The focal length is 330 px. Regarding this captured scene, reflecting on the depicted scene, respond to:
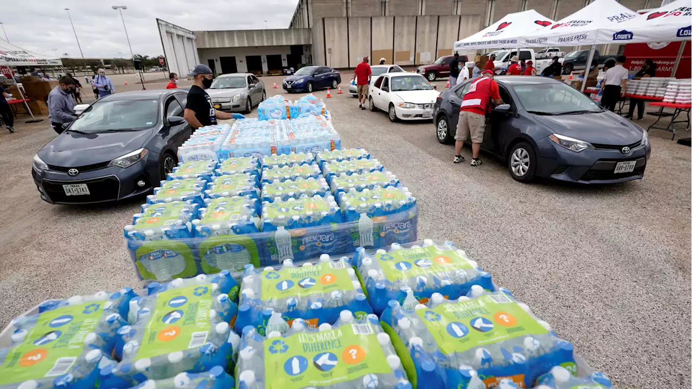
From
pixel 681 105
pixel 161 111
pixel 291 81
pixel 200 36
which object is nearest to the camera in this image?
pixel 161 111

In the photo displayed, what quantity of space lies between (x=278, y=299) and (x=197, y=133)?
395cm

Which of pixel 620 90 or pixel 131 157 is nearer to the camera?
pixel 131 157

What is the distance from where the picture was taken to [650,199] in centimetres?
479

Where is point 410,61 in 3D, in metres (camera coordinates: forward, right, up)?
(34.34, 6.76, 13.98)

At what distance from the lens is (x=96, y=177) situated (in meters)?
4.63

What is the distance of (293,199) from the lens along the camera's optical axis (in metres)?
2.69

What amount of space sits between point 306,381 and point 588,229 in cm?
432

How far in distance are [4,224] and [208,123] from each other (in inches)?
129

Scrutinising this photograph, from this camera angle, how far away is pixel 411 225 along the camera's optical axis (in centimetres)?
272

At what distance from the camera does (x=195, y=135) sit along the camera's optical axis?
4.75 m

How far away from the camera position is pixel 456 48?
44.8ft

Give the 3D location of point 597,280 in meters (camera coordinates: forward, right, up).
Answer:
(3.20, 2.47, -0.85)

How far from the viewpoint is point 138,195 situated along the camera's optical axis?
4.97 m

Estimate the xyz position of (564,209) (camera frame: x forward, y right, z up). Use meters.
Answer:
(4.61, 3.10, -0.21)

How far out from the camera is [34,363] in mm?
1297

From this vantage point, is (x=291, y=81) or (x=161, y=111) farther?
(x=291, y=81)

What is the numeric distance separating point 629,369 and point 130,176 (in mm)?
5946

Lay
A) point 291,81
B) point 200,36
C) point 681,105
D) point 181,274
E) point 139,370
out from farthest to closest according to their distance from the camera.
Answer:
point 200,36, point 291,81, point 681,105, point 181,274, point 139,370

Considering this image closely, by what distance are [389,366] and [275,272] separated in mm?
842

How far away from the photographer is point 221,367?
126cm

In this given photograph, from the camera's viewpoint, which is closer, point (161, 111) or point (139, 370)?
point (139, 370)

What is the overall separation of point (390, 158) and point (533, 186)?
2802 millimetres
